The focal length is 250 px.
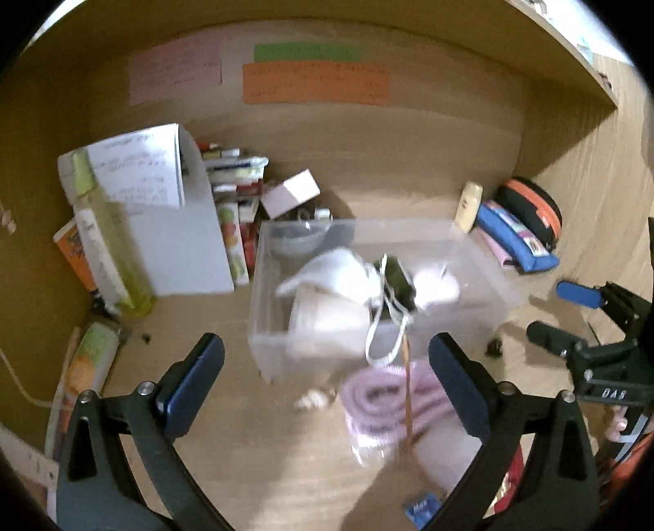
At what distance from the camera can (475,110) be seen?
32.4 centimetres

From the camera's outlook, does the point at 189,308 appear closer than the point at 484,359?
No

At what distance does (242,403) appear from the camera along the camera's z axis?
0.639ft

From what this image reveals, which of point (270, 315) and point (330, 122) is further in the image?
point (330, 122)

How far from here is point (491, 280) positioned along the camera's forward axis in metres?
0.242

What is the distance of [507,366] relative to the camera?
216 mm

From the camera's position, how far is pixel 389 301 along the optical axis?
0.698ft

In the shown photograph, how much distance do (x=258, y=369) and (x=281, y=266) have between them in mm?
142

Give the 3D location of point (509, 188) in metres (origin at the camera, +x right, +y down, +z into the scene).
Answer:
(0.348, -0.143, 0.367)

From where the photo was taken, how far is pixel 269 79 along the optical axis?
0.871 feet

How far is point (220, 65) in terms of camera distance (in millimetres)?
236

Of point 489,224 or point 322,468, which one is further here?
point 489,224

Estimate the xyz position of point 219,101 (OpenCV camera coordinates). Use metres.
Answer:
(-0.147, -0.224, 0.269)

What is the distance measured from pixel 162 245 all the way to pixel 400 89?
39.3 centimetres

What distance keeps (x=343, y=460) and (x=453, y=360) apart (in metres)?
0.149

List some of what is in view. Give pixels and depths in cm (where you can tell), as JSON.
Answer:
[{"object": "pink knitted roll", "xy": [392, 404], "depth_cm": 17.2}, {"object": "white folder", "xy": [179, 237], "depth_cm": 25.0}, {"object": "yellow-green bottle", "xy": [110, 241]}, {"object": "clear plastic bin", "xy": [266, 310]}, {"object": "white drawstring pouch", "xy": [339, 278], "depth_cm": 22.4}]

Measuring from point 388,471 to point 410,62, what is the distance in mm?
492

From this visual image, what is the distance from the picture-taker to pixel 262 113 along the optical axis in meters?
0.295
